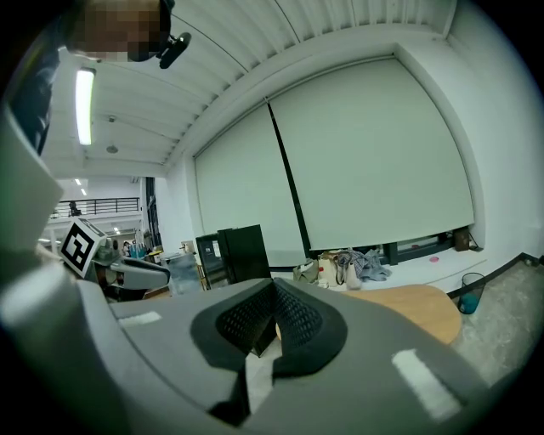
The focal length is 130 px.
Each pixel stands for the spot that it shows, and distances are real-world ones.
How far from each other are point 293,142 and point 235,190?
93.9 centimetres

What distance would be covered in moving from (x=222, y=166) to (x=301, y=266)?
5.567ft

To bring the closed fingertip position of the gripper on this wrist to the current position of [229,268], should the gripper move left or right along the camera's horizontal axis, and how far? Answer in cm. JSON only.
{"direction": "left", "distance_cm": 26.8}

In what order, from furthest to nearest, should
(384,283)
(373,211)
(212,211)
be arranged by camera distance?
(212,211), (373,211), (384,283)

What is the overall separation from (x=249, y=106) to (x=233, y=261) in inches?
74.21

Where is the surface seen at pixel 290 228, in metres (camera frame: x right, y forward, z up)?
(0.163, 1.317, -0.131)

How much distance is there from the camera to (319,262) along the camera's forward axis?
1.060m

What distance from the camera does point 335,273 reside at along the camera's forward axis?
946 millimetres

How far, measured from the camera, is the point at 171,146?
200.9cm

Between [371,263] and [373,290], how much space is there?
23.6 cm

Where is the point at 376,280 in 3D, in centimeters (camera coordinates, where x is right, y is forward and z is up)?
(77.9, 76.4, -49.1)

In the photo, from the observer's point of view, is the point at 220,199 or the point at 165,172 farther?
the point at 165,172

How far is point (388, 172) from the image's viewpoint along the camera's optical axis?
831 mm

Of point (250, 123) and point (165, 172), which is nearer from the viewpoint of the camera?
point (250, 123)

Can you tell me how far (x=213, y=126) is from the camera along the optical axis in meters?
1.595

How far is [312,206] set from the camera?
1203 mm

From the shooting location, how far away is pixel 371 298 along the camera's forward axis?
580 mm

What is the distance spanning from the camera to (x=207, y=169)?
1.936 m

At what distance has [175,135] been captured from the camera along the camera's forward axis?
1.782m

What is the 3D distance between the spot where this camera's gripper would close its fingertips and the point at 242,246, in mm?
778

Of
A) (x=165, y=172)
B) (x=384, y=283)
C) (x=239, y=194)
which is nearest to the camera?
(x=384, y=283)

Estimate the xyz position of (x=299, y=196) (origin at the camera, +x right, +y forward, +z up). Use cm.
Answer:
(25.0, 125.7, 19.6)

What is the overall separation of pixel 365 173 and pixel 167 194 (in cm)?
371.0

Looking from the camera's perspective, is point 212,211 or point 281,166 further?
point 212,211

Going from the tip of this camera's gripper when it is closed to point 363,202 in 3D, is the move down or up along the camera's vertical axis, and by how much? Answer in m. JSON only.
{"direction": "up", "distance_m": 0.171}

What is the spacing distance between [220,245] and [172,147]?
273.0 cm

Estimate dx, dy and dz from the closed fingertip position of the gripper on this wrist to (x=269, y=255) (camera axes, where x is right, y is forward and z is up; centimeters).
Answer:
(-4.8, 135.7, -40.3)
